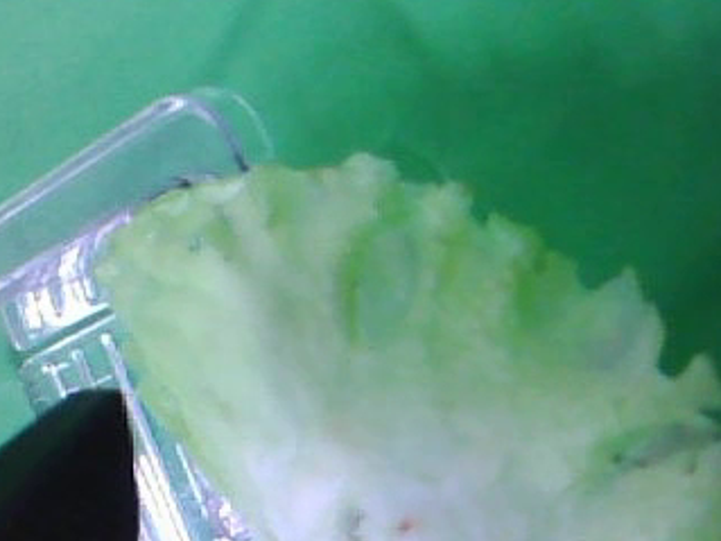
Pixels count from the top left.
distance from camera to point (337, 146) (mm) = 201
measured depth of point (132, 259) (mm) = 160
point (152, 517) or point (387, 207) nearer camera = point (387, 207)
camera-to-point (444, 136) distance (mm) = 188
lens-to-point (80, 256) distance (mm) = 247
